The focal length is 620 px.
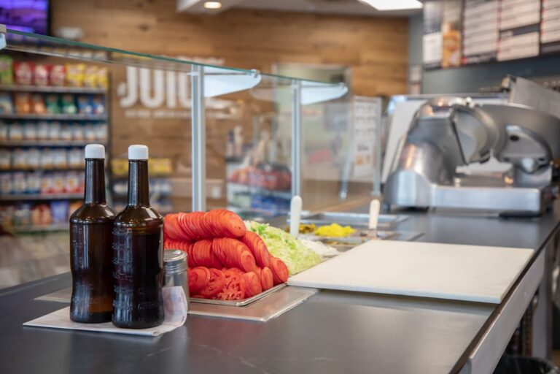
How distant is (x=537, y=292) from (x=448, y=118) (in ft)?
2.47

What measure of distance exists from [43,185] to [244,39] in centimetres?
298

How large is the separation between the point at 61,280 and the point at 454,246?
988 millimetres

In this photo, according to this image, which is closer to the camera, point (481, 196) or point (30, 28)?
point (481, 196)

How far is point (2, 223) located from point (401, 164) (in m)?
5.28

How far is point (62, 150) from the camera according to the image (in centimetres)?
684

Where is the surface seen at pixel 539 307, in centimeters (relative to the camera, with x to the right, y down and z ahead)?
(99, 46, 238)

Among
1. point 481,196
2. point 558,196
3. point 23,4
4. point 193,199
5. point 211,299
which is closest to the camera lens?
point 211,299

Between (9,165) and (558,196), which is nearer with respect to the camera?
(558,196)

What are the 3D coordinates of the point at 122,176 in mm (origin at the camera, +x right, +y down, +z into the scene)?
(-1723, -115, 6805)

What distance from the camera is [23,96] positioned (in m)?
6.65

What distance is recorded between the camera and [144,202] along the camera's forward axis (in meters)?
0.92

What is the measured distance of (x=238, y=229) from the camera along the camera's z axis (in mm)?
1153

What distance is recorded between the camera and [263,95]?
2.58 meters

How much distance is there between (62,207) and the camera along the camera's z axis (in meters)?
6.86

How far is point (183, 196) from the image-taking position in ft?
22.3

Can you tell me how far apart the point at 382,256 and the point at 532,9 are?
491 cm

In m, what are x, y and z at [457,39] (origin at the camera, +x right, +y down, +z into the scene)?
(1.86, -1.54, 6.53)

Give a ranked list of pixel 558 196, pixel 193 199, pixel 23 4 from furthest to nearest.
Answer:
pixel 23 4, pixel 558 196, pixel 193 199

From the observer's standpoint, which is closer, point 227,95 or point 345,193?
point 227,95

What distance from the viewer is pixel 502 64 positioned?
21.5ft

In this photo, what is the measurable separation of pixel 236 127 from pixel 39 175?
11.4ft

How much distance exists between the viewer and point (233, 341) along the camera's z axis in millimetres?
883
